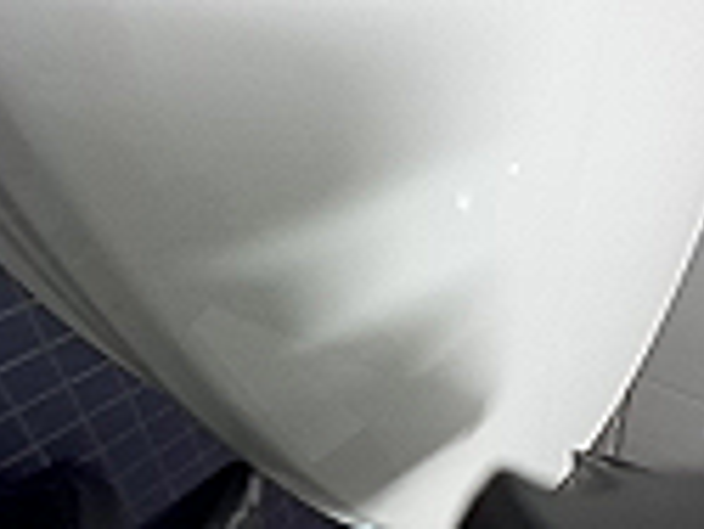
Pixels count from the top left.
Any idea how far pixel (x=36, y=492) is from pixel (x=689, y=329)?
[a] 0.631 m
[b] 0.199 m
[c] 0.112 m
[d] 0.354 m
[a]

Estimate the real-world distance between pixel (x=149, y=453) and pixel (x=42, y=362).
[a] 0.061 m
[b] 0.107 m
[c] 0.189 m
[c]

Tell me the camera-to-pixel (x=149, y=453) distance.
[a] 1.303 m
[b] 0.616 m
[b]

